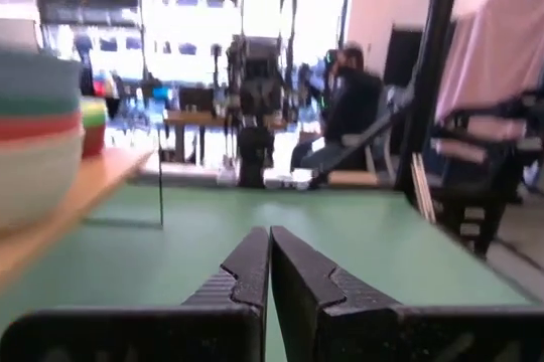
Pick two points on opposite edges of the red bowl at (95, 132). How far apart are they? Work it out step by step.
Real size ≈ 4.3 cm
Edge pixels: (93, 155), (94, 125)
Size in the image = √((94 - 93)² + (155 - 125)²) = 30 px
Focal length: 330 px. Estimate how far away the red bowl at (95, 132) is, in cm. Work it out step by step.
Distance from the camera = focal length × real size / size in the image = 330 × 4.3 / 30 = 47.3 cm
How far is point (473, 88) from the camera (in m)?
2.759
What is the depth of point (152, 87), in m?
4.091
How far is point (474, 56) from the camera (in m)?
2.698
